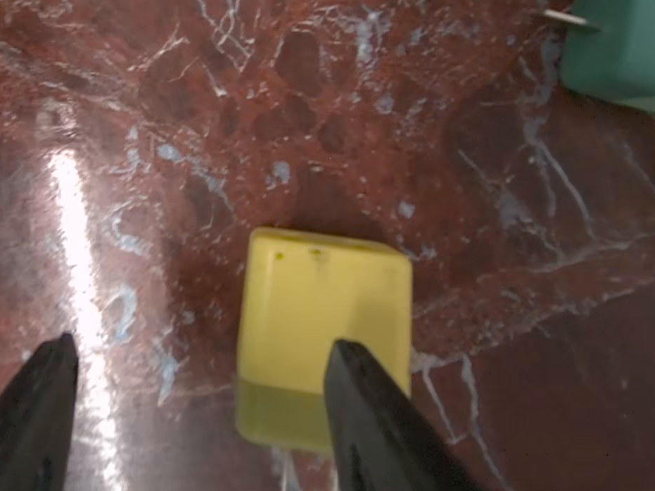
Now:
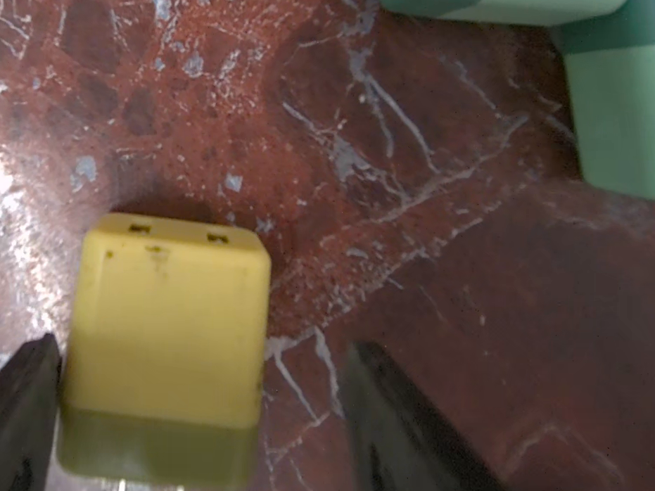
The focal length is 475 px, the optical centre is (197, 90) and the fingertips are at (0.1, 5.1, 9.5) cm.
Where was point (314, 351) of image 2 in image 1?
[459, 375]
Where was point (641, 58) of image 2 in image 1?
out of view
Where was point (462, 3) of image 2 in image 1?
[649, 93]
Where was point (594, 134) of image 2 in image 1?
out of view
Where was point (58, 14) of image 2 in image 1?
[277, 41]
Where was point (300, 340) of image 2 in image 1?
[447, 361]
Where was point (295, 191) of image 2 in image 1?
[459, 228]
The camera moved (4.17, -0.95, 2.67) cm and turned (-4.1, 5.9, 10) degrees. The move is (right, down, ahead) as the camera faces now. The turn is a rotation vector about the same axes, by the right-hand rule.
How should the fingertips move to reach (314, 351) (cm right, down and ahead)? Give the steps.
In image 1: (459, 375)
Lens distortion: small
Corrected for the turn = (459, 375) rotated by (4.1, -5.9, -10) degrees = (429, 277)
Disparity in x = 429 - 314 = 115 px
Pixels from centre = 429 - 197 = 232 px
Depth = (focal length · move right - pixels from centre · move ahead) / disparity = (475 · 4.17 - 232 · 2.67) / 115 = (1980.75 - 619.44) / 115 = 1361.31 / 115 = 11.8 cm
Right of the camera ≈ 2.9 cm
Down from the camera ≈ 6.0 cm
Offset = (right, down, depth) - fingertips = (2.9, 6.0, 11.8) - (0.1, 5.1, 9.5) = (2.8, 0.9, 2.3) cm
Would the fingertips close on that exact spot? no
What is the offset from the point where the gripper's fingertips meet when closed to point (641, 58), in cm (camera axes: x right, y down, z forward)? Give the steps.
In image 1: out of view, so can't triangulate
Depth by eye ≈ 10.1 cm
Right of the camera = (x - centre x) · depth / focal length = (641 - 197) · 10.1 / 475 = 9.4 cm
Down from the camera = (y - centre y) · depth / focal length = (58 - 90) · 10.1 / 475 = -0.7 cm
Offset = (right, down, depth) - fingertips = (9.4, -0.7, 10.1) - (0.1, 5.1, 9.5) = (9.3, -5.8, 0.6) cm
Would the fingertips close on that exact spot? no
